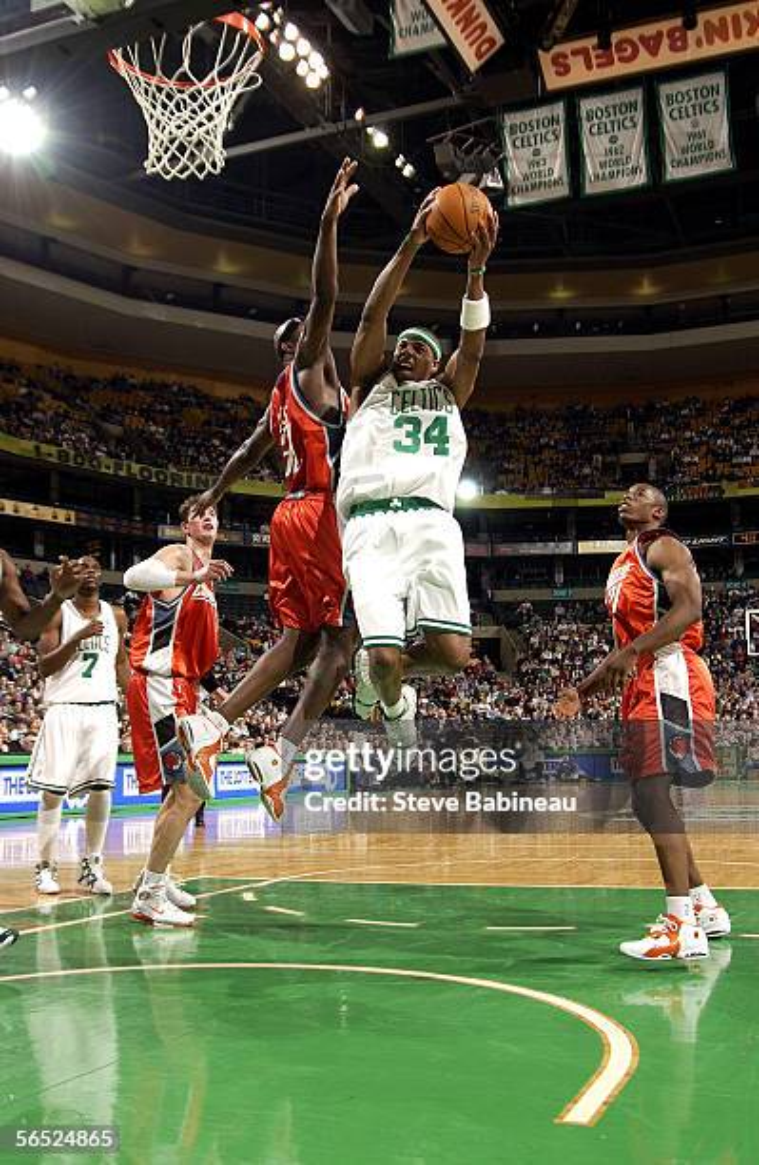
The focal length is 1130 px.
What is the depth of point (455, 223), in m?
5.074
